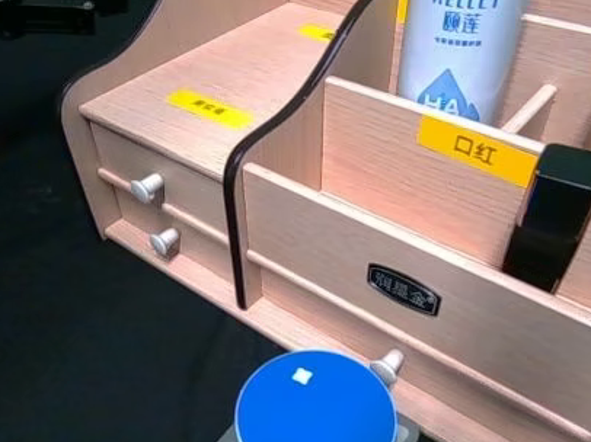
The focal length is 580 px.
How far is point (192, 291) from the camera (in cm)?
30.6
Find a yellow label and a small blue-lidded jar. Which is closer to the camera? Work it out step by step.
Yellow label: pixel (204, 106), depth ≈ 28.2 cm
Small blue-lidded jar: pixel (315, 412), depth ≈ 19.1 cm
Depths: 19.1 < 28.2
Closer to the camera: small blue-lidded jar
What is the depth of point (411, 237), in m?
0.196
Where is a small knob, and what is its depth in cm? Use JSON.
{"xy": [149, 189], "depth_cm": 27.6}
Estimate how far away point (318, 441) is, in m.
0.184
